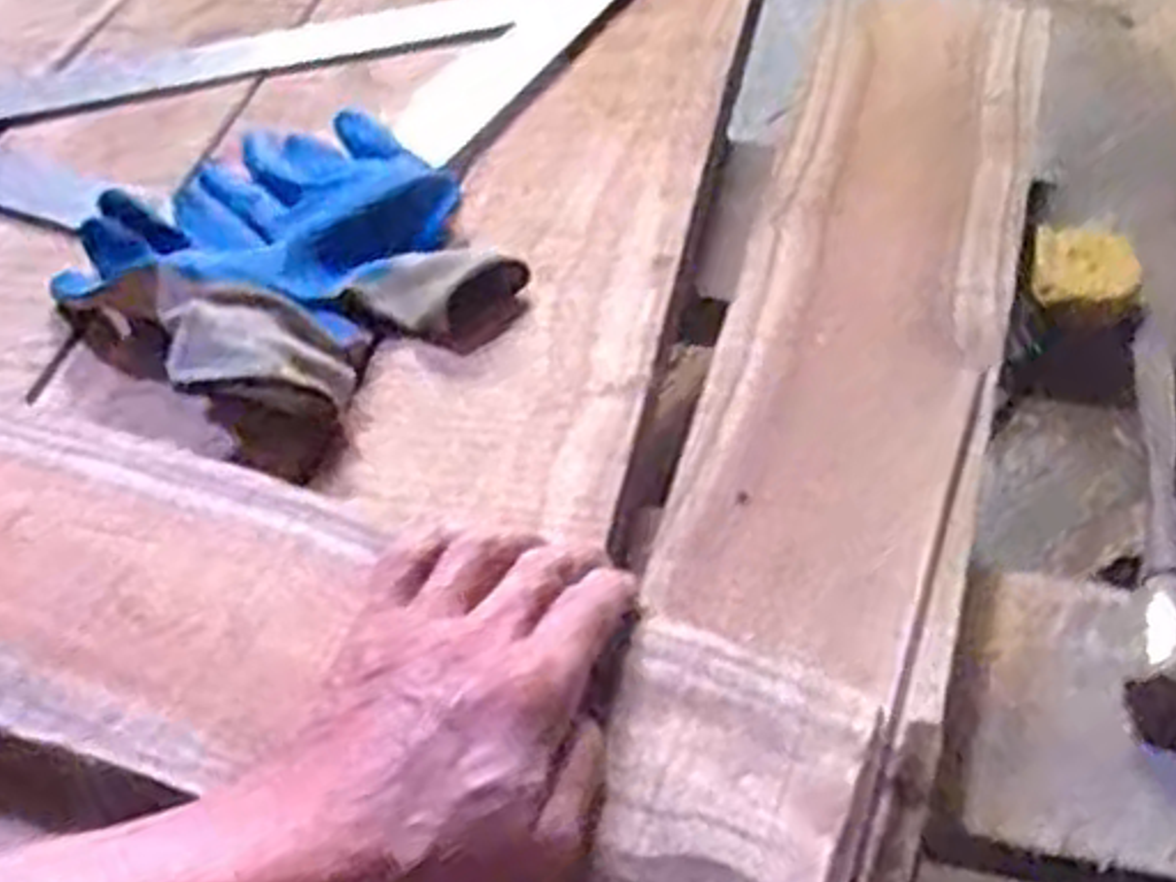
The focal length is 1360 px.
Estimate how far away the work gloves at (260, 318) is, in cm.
64.6
